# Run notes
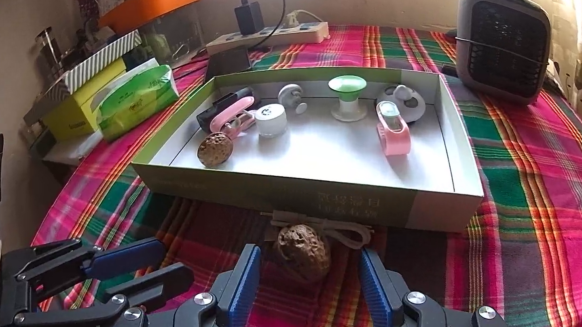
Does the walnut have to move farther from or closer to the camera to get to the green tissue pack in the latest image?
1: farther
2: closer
1: farther
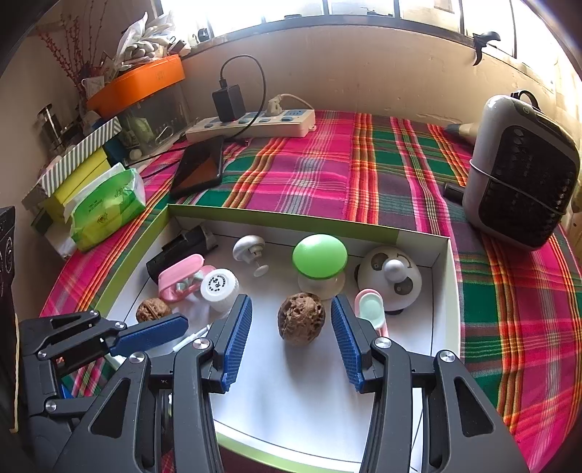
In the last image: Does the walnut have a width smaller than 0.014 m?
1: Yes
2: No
2: No
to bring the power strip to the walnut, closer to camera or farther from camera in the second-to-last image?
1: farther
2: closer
2: closer
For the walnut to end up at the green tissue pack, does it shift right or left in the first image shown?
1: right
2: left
2: left
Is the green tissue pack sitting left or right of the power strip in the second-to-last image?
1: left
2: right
1: left
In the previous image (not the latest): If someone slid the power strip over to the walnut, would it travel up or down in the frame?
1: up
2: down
2: down
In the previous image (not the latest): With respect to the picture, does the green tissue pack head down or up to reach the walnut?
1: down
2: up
1: down
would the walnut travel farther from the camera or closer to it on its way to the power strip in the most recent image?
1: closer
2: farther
2: farther
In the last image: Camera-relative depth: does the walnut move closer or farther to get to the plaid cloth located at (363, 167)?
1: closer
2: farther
2: farther
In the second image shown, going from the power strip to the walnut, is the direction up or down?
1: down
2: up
1: down
